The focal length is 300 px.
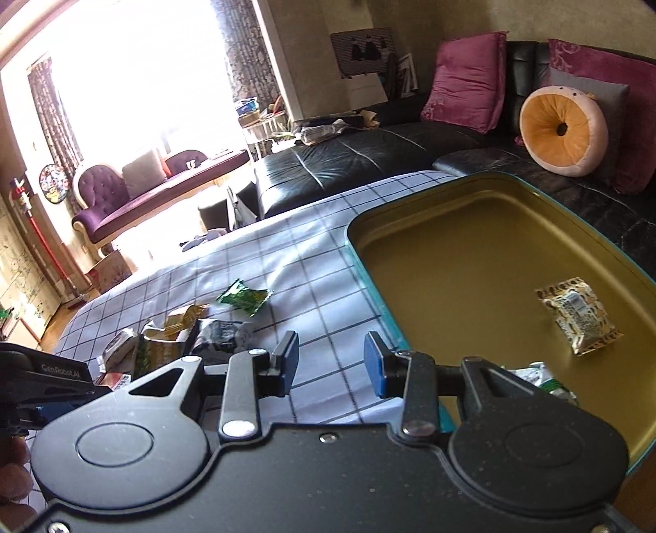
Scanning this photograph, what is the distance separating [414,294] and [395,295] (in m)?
0.016

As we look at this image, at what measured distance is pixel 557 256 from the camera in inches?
8.76

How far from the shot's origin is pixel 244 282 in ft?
1.021

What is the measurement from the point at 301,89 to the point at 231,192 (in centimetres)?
131.5

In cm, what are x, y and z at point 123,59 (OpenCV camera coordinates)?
(-184.1, -181.1, 176.0)

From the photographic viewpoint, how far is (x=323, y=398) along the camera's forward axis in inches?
7.45

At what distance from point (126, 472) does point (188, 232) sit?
8.478 ft

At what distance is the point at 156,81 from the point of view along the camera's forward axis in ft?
6.609

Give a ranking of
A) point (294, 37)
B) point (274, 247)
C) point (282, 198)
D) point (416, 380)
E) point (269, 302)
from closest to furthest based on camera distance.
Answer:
1. point (416, 380)
2. point (269, 302)
3. point (274, 247)
4. point (282, 198)
5. point (294, 37)

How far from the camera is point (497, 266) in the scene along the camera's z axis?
9.41 inches

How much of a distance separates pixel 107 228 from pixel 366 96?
2.251m

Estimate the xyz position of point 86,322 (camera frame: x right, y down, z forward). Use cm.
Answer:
(-35.3, 8.4, 33.0)

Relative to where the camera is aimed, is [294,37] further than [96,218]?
No

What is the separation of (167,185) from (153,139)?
645 millimetres

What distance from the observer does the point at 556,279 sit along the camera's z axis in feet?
0.679

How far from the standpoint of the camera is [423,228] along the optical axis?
30.2 cm

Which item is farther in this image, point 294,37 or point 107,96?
point 107,96

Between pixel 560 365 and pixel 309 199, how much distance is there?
1073mm

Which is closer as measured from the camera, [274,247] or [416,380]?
[416,380]

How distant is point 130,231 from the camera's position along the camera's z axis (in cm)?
239.4

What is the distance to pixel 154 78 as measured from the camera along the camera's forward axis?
199.3cm

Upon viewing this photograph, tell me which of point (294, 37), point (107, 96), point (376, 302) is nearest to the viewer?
point (376, 302)

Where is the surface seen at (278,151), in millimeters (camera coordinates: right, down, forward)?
(-375, -792, 2042)
